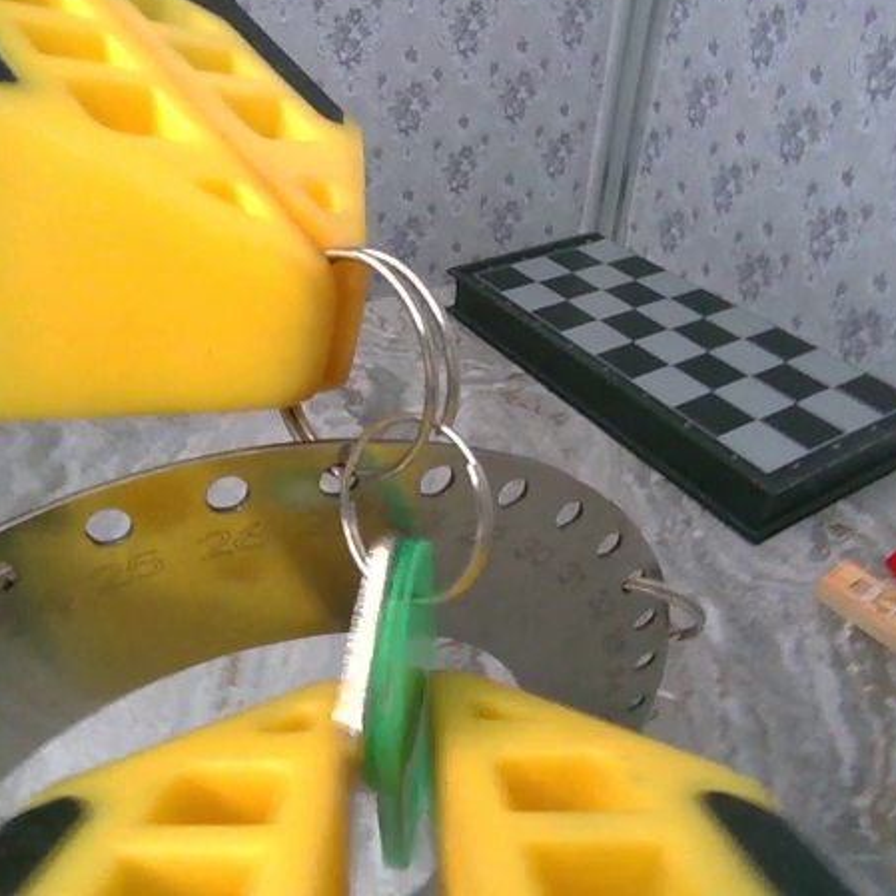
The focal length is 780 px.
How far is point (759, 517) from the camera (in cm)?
48.0
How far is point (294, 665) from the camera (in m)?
0.415
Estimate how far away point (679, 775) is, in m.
0.066
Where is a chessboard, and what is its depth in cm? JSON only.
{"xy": [765, 426], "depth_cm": 52.0}
